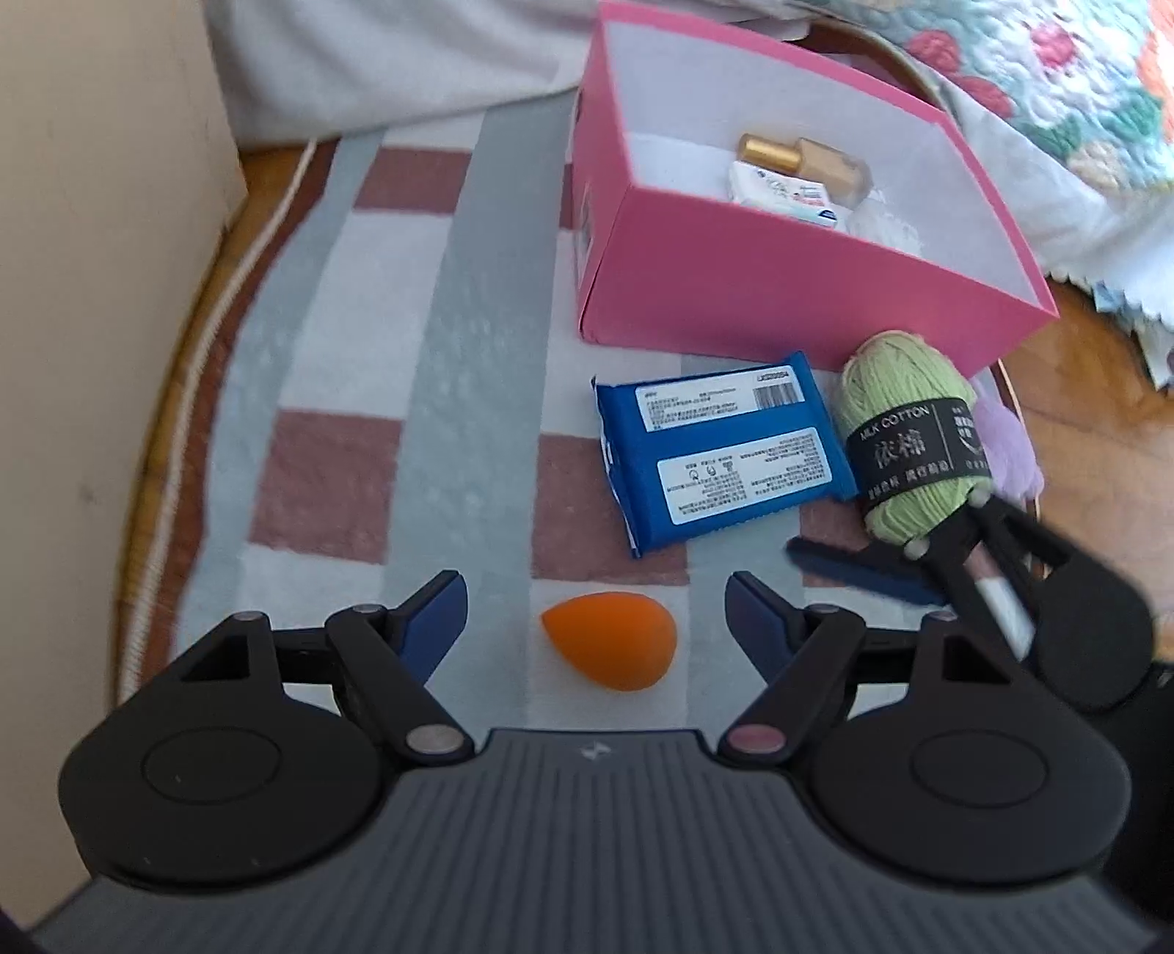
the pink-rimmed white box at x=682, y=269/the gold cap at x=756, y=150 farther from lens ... The gold cap.
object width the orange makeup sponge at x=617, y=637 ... 4.8 centimetres.
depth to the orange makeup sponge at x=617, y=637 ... 19.6 centimetres.
